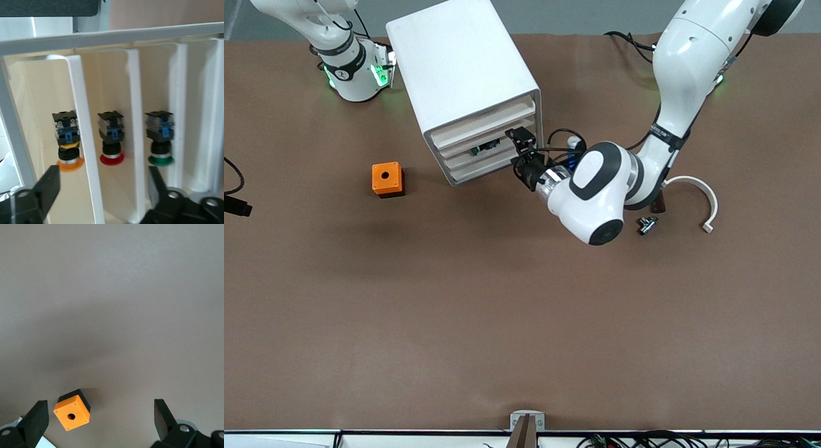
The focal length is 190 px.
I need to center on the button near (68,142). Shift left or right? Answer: Left.
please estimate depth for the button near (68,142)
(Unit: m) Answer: About 0.225 metres.
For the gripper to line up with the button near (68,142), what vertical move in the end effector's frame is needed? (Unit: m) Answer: Up by 0.015 metres.
